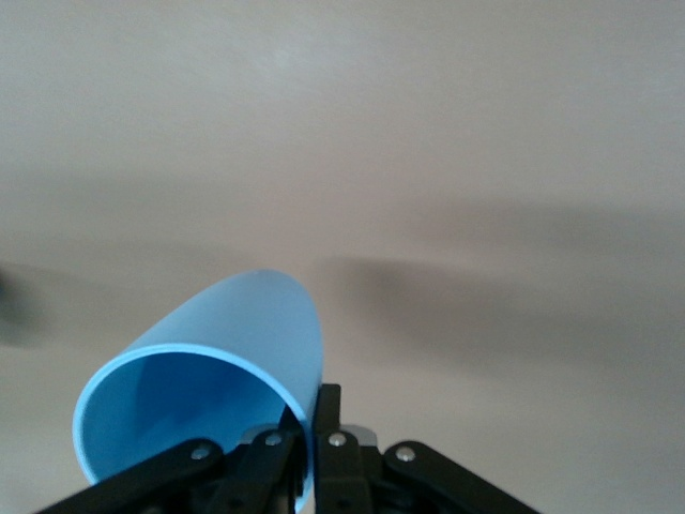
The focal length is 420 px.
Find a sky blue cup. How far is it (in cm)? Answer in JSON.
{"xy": [215, 372], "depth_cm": 18.4}
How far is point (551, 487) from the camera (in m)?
0.361
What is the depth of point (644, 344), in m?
0.308
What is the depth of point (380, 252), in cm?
31.9
